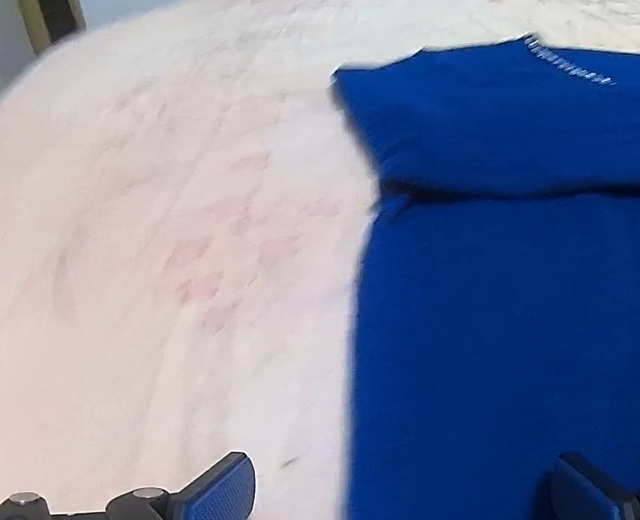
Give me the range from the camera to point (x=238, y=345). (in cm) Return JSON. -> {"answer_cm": 22.4}
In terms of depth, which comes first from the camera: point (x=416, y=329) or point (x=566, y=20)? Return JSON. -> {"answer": "point (x=416, y=329)"}
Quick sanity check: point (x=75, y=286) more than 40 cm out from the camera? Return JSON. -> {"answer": false}
